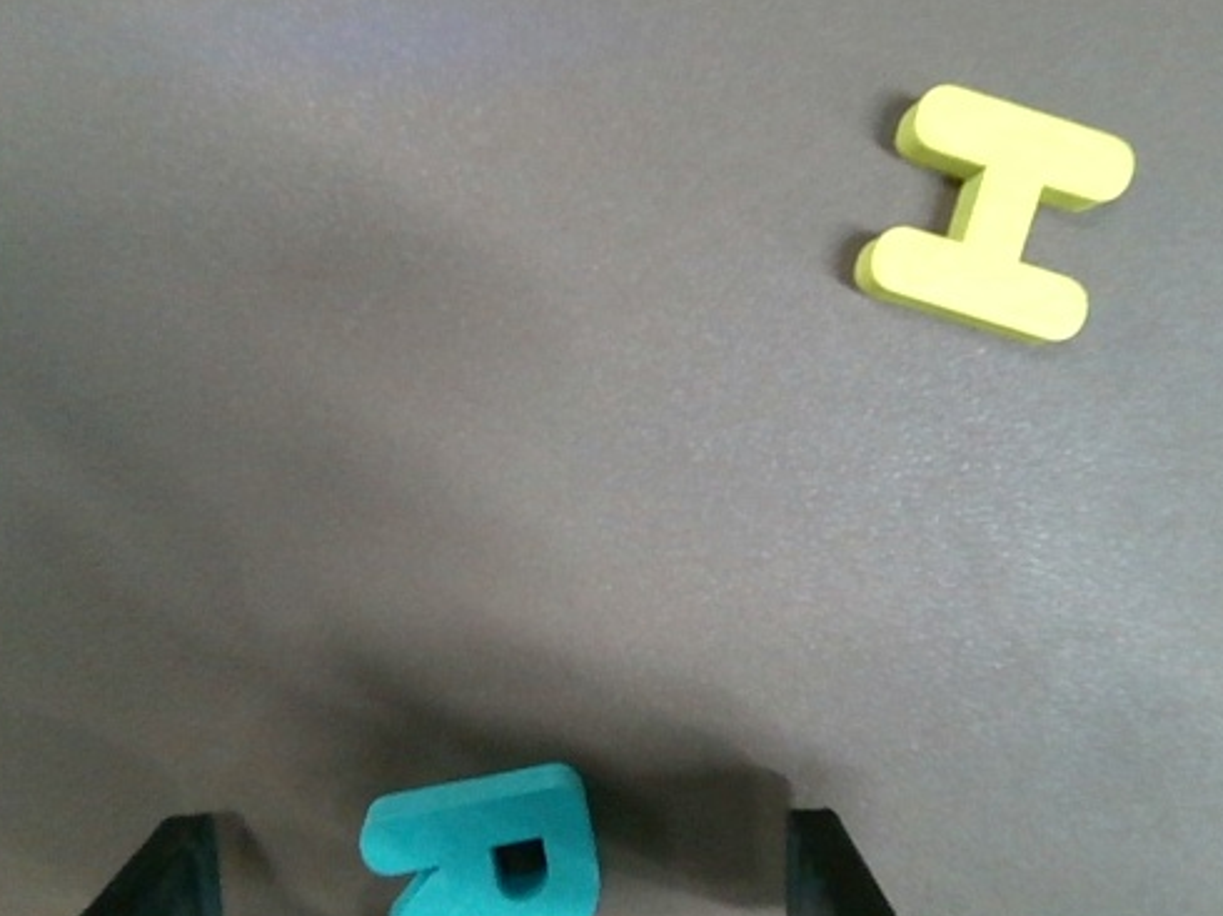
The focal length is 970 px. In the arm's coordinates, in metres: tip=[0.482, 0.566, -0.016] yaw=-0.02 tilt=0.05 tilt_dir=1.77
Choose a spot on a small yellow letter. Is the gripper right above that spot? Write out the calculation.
Small yellow letter: at (1019, 155)
Spot straight below the gripper: (503, 824)
Gap right in the picture ~ 0.076 m
Gap up in the picture ~ 0.105 m
Picture right, in the arm's axes = (cos(yaw), sin(yaw)) = (cos(-0.02), sin(-0.02)) = (1.000, -0.020)
Picture up, in the arm's axes = (-sin(yaw), cos(yaw)) = (0.020, 1.000)
Move = gap right * picture right + gap up * picture up = 0.076 * (1.000, -0.020) + 0.105 * (0.020, 1.000) = (0.078, 0.103) m
Goal = tip + move = (0.482, 0.566) + (0.078, 0.103) = (0.560, 0.669) m
Distance to move = sqrt(0.078**2 + 0.103**2) = 0.129 m
Lined up (within 0.02 m)? 0.129 >= 0.02, so no
